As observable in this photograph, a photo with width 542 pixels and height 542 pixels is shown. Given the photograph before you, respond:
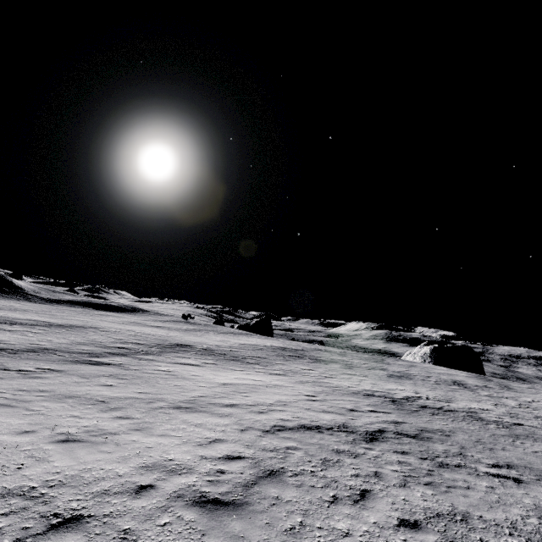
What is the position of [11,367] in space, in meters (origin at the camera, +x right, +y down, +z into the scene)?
(-12.62, 4.67, 13.17)

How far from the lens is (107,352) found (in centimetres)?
2023

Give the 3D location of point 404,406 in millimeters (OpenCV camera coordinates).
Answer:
(8060, 8162, 16375)

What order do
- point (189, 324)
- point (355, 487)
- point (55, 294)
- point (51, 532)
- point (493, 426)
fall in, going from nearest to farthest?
point (51, 532) < point (355, 487) < point (493, 426) < point (189, 324) < point (55, 294)

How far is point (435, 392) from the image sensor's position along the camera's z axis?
77.4 ft

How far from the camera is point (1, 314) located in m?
32.7

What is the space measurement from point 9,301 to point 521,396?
80742mm

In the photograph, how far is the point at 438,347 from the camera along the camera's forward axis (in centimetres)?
5784

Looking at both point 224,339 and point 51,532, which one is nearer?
point 51,532

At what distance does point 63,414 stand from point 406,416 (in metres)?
14.9

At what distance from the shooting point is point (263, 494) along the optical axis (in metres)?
5.62

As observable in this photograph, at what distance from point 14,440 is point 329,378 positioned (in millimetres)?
20182

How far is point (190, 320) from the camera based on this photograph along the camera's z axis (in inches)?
2943

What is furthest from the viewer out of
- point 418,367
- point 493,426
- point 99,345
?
point 418,367

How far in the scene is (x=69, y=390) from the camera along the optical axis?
10727mm

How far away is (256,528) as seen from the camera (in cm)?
463

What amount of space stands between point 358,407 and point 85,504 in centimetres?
1285

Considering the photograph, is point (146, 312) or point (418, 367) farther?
point (146, 312)

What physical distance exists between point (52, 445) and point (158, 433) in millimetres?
2473

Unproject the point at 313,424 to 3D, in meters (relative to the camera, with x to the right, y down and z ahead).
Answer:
(1.67, 6.01, 10.59)

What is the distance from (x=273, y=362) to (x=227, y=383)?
12.2 metres

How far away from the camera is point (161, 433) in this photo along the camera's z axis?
26.0 feet

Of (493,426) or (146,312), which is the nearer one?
(493,426)
